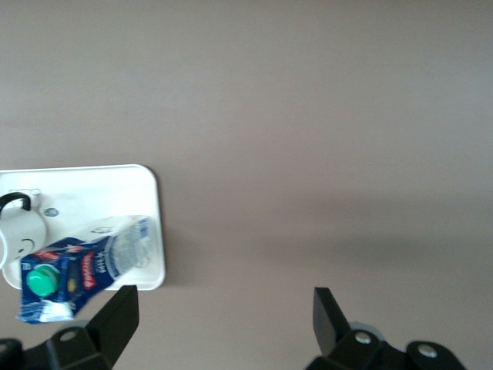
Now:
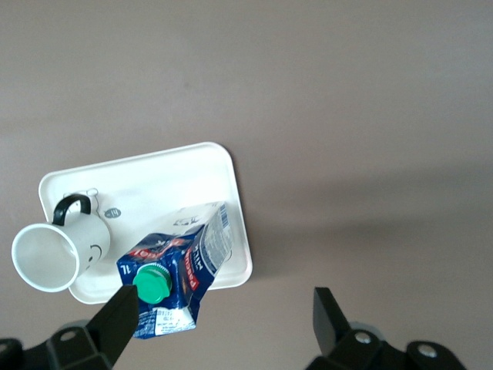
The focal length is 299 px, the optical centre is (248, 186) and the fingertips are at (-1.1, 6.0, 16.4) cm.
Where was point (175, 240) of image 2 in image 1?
[75, 247]
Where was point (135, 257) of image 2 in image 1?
[37, 257]
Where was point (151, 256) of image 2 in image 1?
[52, 257]
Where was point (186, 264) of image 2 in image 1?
[82, 267]
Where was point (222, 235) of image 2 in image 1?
[137, 245]
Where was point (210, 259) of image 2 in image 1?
[116, 264]
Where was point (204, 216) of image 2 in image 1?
[117, 228]
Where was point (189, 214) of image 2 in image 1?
[109, 224]
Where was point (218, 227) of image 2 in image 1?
[134, 238]
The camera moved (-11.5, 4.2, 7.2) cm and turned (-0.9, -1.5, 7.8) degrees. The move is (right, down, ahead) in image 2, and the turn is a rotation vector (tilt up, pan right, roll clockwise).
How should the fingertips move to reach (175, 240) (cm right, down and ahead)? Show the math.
Match in image 1: (75, 247)
Lens distortion: small
With the camera's turn undone = (75, 247) rotated by (0.9, 1.5, -7.8) degrees = (95, 263)
Parallax in x = 95 − 175 = -80 px
Pixels from centre = 95 − 248 = -153 px
Depth = (focal length × move right − pixels from centre × move ahead) / parallax = (299 × (-11.5) − (-153) × 7.2) / (-80) = (-3438.5 − (-1101.6)) / (-80) = -2336.9 / (-80) = 29.2 cm
Right of the camera = (x − centre x) × depth / focal length = (175 − 248) × 29.2 / 299 = -7.1 cm
Down from the camera = (y − centre y) × depth / focal length = (240 − 186) × 29.2 / 299 = 5.3 cm
From the fingertips = (right, down, depth) − fingertips = (-7.1, 5.3, 29.2) − (-1.1, 6.0, 16.4) = (-6.0, -0.7, 12.8) cm
Is that point where the fingertips would close? no
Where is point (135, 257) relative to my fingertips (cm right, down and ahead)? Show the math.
Match in image 1: (37, 257)
Lens distortion: small
With the camera's turn undone = (37, 257) rotated by (0.9, 1.5, -7.8) degrees = (60, 278)
Parallax in x = 60 − 135 = -75 px
Pixels from centre = 60 − 248 = -188 px
Depth = (focal length × move right − pixels from centre × move ahead) / parallax = (299 × (-11.5) − (-188) × 7.2) / (-75) = (-3438.5 − (-1353.6)) / (-75) = -2084.9 / (-75) = 27.8 cm
Right of the camera = (x − centre x) × depth / focal length = (135 − 248) × 27.8 / 299 = -10.5 cm
Down from the camera = (y − centre y) × depth / focal length = (257 − 186) × 27.8 / 299 = 6.6 cm
From the fingertips = (right, down, depth) − fingertips = (-10.5, 6.6, 27.8) − (-1.1, 6.0, 16.4) = (-9.4, 0.6, 11.4) cm
Is that point where the fingertips would close? no
